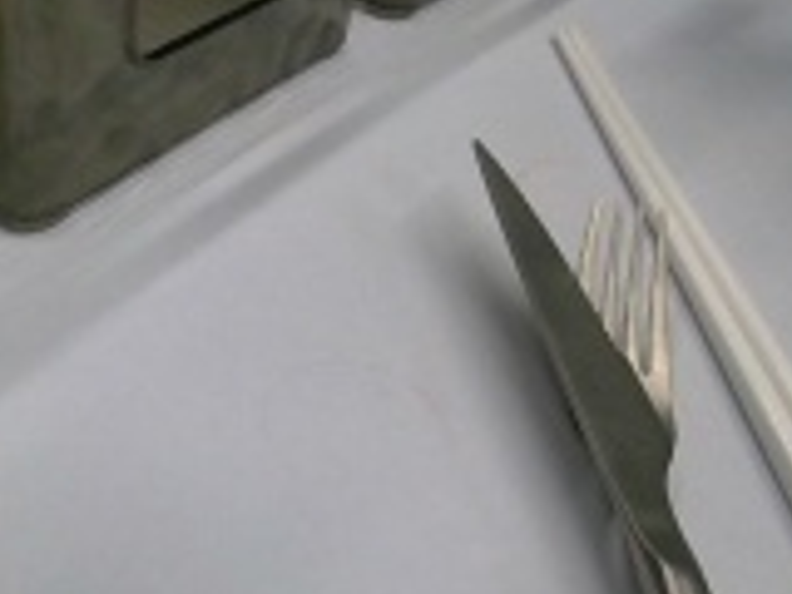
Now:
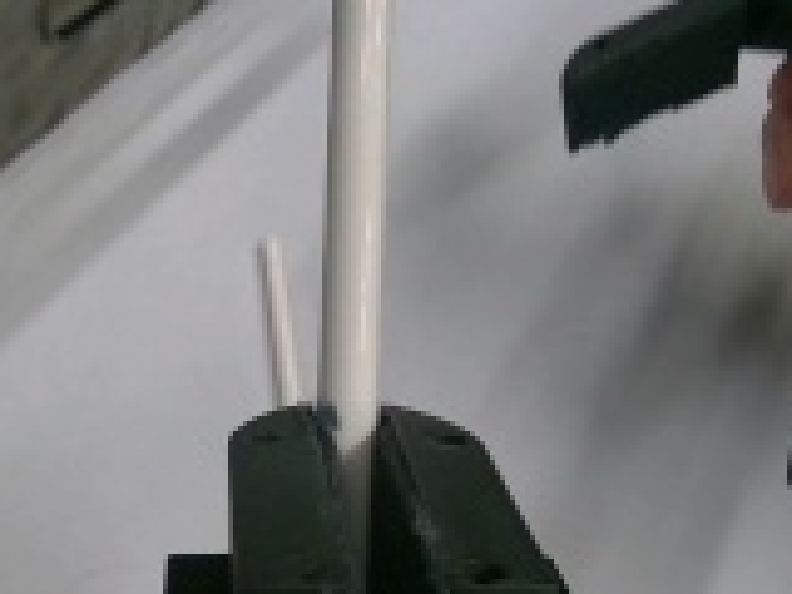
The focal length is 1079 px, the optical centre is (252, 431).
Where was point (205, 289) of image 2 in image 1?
[577, 60]
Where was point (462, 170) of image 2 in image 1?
[743, 21]
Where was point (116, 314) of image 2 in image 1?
[522, 66]
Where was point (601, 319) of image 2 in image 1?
out of view
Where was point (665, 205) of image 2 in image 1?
out of view
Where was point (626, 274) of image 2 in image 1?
out of view
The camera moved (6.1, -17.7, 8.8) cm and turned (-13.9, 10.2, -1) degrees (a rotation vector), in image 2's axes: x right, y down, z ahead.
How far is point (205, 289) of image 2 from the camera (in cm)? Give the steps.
In image 1: (577, 60)
Lens distortion: small
With the camera's turn undone = (577, 60) rotated by (13.9, -10.2, 1) degrees = (411, -239)
Parallax in y = -239 - 289 = -528 px
Pixels from centre = -239 - 431 = -670 px
Depth = (focal length * move down - pixels from centre * move ahead) / parallax = (1079 * (-17.7) - (-670) * 8.8) / (-528) = (-19098.3 - (-5896)) / (-528) = -13202.3 / (-528) = 25.0 cm
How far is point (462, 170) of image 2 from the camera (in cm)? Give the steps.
In image 1: (743, 21)
Lens distortion: small
With the camera's turn undone = (743, 21) rotated by (13.9, -10.2, 1) degrees = (582, -266)
Parallax in y = -266 - 170 = -436 px
Pixels from centre = -266 - 431 = -697 px
Depth = (focal length * move down - pixels from centre * move ahead) / parallax = (1079 * (-17.7) - (-697) * 8.8) / (-436) = (-19098.3 - (-6133.6)) / (-436) = -12964.7 / (-436) = 29.7 cm
